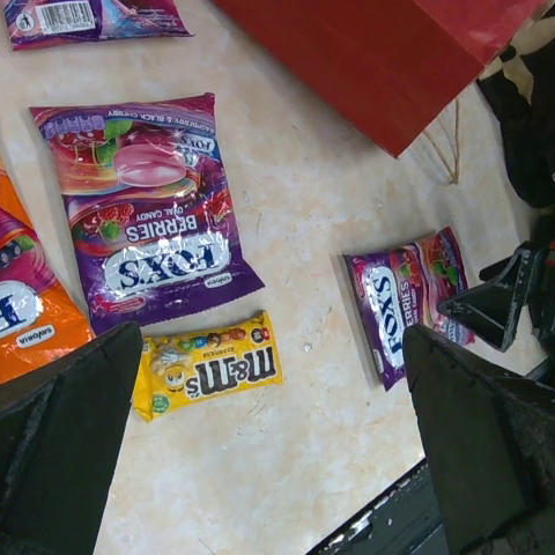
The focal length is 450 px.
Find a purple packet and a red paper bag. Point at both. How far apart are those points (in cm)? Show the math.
Purple packet: at (139, 167), depth ≈ 32.6 cm
Red paper bag: at (387, 63), depth ≈ 31.0 cm
Gap in the image plane ≈ 18.9 cm
Depth gap = 32.6 - 31.0 = 1.6 cm
Straight-line distance = √(gap in the image plane² + depth gap²) = √(18.9² + 1.6²) = 19.0 cm
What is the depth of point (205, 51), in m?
0.389
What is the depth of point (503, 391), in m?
0.088
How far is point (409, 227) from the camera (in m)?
0.489
